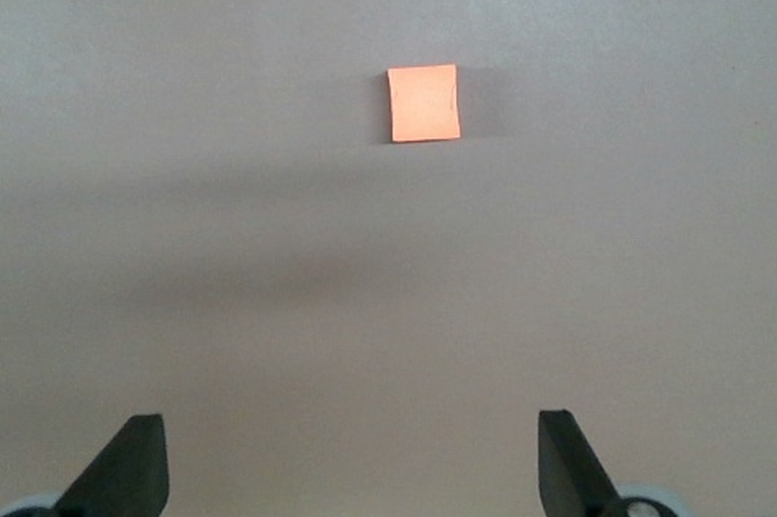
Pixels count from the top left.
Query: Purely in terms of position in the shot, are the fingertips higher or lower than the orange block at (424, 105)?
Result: lower
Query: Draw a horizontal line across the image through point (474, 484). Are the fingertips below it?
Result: no
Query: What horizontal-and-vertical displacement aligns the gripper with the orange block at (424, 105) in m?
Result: 0.040 metres to the right and 0.088 metres up
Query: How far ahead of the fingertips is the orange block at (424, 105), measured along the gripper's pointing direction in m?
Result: 0.403 metres
